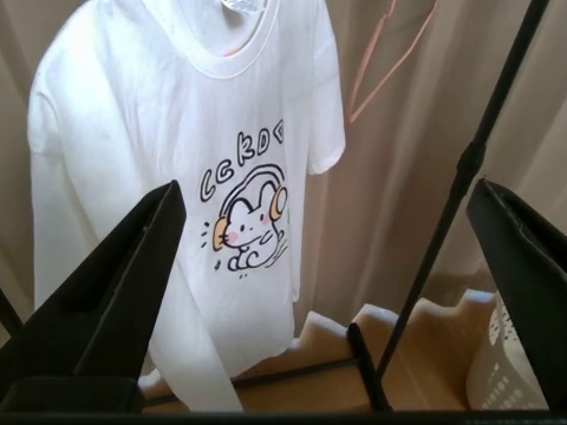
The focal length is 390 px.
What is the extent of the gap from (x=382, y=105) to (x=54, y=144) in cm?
59.6

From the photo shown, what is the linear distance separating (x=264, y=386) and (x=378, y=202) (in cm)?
63.4

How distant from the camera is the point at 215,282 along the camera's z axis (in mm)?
586

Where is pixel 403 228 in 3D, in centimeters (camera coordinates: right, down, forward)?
(32.7, 4.3, 105.1)

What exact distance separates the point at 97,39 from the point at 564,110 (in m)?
0.913

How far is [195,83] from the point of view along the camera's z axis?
380 millimetres

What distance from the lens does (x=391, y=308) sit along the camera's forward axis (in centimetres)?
128.3

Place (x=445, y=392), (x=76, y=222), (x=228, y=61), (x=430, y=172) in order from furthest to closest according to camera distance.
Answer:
(x=445, y=392) → (x=430, y=172) → (x=228, y=61) → (x=76, y=222)

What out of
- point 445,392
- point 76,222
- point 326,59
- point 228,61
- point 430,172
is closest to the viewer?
point 76,222

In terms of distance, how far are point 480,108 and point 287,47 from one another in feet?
1.596

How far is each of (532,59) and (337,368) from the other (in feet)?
3.087

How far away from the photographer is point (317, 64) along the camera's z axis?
57.7 centimetres

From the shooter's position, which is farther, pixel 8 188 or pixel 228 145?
pixel 8 188

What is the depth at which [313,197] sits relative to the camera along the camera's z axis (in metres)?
0.922

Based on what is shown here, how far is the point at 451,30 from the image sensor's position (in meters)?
0.700

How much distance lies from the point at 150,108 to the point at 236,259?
12.02 inches

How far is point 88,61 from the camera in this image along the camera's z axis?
0.267 meters

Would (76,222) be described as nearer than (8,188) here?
Yes

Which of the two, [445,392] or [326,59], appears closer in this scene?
[326,59]

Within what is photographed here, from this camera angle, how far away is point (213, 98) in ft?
1.351

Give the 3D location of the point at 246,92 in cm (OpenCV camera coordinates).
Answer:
(-4.4, -14.0, 45.6)

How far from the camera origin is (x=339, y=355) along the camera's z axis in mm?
1196

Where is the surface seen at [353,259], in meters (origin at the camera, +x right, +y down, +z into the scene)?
(0.189, 0.126, 1.044)
